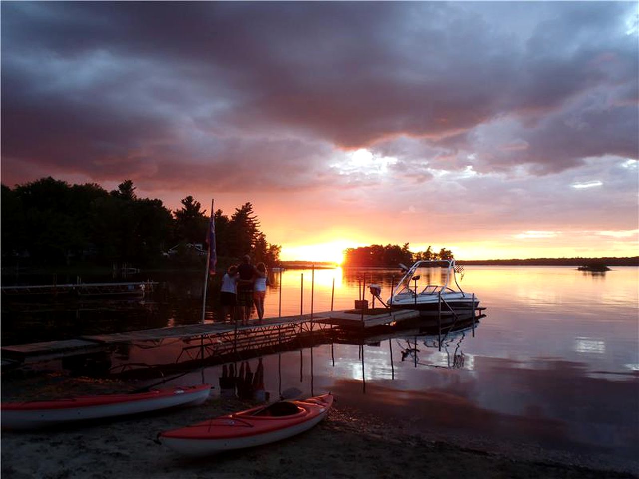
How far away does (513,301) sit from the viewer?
4953 centimetres

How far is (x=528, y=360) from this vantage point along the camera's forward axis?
770 inches

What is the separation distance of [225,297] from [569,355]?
15567mm

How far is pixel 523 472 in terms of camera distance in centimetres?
812

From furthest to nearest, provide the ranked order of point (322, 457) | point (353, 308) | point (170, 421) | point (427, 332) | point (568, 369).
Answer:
1. point (353, 308)
2. point (427, 332)
3. point (568, 369)
4. point (170, 421)
5. point (322, 457)

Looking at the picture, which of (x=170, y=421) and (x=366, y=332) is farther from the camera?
(x=366, y=332)

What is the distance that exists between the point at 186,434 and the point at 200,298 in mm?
35876

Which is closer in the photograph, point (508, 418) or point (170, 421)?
point (170, 421)

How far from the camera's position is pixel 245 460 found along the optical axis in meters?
7.85

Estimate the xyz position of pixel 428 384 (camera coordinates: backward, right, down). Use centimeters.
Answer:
(-1488, 352, 468)

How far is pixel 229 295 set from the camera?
57.8 feet

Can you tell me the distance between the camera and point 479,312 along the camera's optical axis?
39.2m

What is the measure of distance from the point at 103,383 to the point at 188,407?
3569 millimetres

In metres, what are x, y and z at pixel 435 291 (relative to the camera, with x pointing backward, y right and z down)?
(-34.50, 8.67, 3.90)

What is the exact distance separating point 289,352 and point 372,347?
4433 millimetres

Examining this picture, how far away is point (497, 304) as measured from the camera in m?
46.3

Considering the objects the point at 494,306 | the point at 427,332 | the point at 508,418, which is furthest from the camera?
the point at 494,306

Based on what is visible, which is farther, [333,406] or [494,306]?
[494,306]

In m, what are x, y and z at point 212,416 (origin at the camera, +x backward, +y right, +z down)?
(-10.30, -2.38, 3.95)

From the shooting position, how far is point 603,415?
1212cm

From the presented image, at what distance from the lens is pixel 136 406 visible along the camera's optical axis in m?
9.65

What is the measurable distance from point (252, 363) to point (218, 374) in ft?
6.95

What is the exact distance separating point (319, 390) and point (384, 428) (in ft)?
12.1
